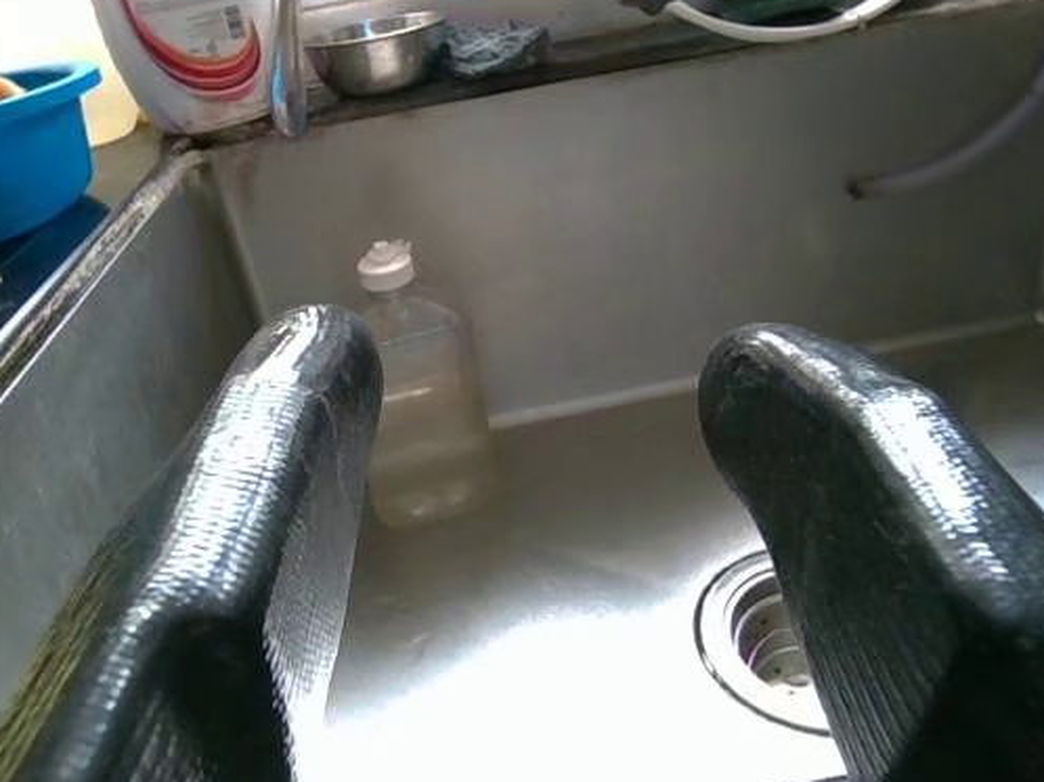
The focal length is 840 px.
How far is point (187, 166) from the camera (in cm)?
44.9
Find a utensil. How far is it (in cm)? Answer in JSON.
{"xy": [388, 53], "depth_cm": 46.9}
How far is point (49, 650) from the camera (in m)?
0.057
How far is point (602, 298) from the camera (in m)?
0.553
